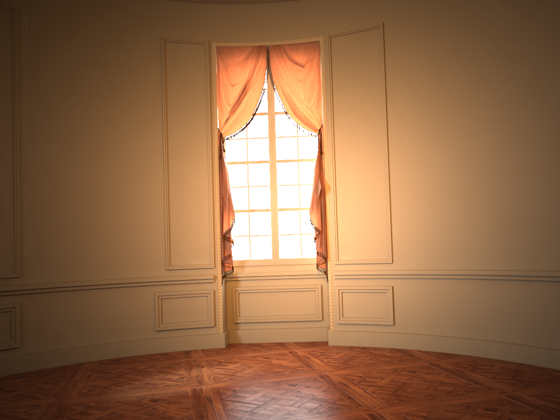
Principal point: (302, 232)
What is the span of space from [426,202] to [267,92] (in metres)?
2.48

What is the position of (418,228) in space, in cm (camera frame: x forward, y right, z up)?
(544, 130, 5)

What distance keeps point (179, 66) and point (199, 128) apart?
79cm

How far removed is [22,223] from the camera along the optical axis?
5.02 m

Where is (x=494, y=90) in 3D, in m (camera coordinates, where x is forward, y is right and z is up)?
(4.90, 1.94, 1.43)

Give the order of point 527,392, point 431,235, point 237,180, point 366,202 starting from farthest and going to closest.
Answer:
1. point 237,180
2. point 366,202
3. point 431,235
4. point 527,392

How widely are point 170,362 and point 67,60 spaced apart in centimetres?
352

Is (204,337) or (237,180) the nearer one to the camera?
(204,337)

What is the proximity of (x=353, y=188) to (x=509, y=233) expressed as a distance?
1833mm

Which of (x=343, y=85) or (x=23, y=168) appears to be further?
(x=343, y=85)

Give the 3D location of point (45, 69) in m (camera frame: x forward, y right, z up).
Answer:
(5.24, -2.77, 1.76)

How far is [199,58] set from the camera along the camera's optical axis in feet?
19.7

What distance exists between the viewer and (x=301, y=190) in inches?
244

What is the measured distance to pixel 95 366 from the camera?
509 cm

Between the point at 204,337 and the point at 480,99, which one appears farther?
the point at 204,337

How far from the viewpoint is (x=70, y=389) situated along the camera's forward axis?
4238mm

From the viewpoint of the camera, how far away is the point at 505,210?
15.8ft

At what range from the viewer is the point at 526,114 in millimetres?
4634

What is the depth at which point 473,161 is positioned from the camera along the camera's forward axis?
5.05 metres

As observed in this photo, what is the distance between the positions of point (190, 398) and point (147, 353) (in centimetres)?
200

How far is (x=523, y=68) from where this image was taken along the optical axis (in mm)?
4662

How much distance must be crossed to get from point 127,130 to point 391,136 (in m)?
3.08

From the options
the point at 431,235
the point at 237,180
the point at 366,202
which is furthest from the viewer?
the point at 237,180
